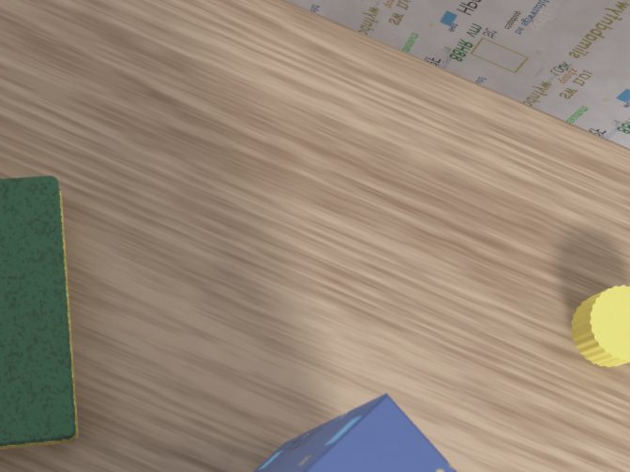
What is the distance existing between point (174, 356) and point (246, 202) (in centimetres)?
7.9

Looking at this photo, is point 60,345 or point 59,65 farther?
point 59,65

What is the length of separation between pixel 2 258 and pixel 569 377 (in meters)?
0.263

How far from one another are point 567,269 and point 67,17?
0.266m

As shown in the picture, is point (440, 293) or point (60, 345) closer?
point (60, 345)

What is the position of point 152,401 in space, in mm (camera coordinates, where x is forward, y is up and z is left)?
(513, -73, 72)

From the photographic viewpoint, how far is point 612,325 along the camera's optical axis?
1.736 feet

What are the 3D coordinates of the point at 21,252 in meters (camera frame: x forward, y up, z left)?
(0.490, -0.007, 0.124)

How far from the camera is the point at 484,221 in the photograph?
557mm

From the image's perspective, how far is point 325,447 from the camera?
0.313 m

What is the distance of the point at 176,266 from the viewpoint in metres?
0.529

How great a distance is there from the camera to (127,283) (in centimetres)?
52.4

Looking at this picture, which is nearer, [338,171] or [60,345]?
[60,345]

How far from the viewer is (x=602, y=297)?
531mm

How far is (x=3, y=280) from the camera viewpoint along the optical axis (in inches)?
19.14

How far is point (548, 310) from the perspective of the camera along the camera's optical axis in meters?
0.551

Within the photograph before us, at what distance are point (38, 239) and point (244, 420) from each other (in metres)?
0.120

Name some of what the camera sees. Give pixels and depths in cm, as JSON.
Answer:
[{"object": "cap", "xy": [617, 326], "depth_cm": 52.9}]
